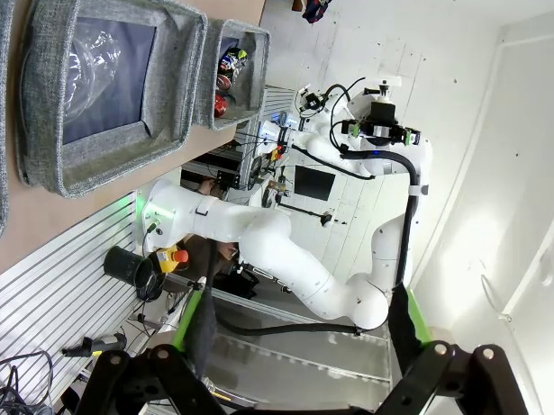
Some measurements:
From where the camera stands, is the spot at pixel (91, 337) or the spot at pixel (483, 88) closer? Return JSON. Answer: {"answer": "spot at pixel (91, 337)"}
From where the camera stands, is the spot at pixel (86, 199) or the spot at pixel (300, 375) closer? Return JSON. Answer: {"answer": "spot at pixel (86, 199)"}
From where the camera stands, is the spot at pixel (511, 232) or the spot at pixel (36, 246) closer? Return JSON. Answer: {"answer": "spot at pixel (36, 246)"}
what depth is the spot at pixel (314, 17) at
Report lengths in feet. Return JSON. Answer: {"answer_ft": 8}
